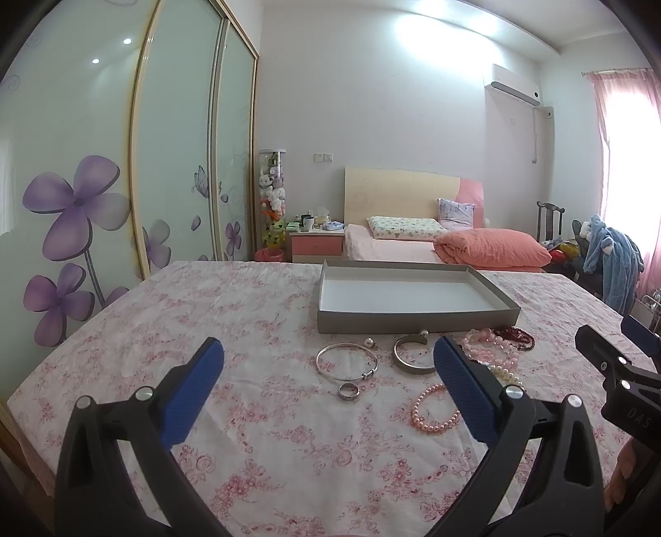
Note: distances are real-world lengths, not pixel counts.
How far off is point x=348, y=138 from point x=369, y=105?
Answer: roughly 0.42 m
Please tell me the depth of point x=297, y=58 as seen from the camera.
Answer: roughly 1.89 m
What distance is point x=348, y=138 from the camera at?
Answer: roughly 2.20 m
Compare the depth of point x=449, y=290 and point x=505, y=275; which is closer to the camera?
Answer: point x=449, y=290
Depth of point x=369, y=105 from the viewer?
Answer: roughly 2.08 m
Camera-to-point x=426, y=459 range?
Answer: roughly 0.16 m
